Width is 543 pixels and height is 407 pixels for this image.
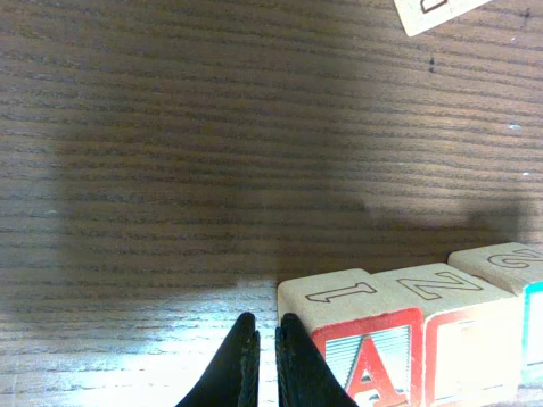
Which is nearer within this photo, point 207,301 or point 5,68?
point 5,68

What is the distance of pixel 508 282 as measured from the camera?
4.07 inches

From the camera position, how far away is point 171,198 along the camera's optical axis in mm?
101

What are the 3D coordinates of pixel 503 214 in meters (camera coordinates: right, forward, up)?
(0.081, 0.130, -0.004)

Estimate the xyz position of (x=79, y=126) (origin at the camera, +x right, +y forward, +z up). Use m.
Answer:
(-0.049, 0.092, 0.019)

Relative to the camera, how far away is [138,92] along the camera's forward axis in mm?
95

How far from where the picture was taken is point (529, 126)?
12.8 centimetres

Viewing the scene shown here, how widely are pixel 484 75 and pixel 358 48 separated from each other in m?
0.04

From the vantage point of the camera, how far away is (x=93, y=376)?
10.3 cm

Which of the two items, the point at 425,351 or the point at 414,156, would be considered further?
the point at 414,156

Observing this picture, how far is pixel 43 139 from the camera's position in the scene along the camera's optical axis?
9.1 cm

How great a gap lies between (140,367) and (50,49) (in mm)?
89

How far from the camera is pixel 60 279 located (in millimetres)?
97

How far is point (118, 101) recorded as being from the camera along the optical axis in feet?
0.31

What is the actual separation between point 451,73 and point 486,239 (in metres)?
0.06

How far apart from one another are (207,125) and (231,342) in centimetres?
5.6

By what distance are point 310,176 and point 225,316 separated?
0.05 meters

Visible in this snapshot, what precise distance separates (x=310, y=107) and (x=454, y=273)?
6.9 centimetres

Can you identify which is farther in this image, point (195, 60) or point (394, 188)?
point (394, 188)

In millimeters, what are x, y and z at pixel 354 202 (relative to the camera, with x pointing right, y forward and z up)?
(26, 115, 0)

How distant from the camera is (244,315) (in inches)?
3.59
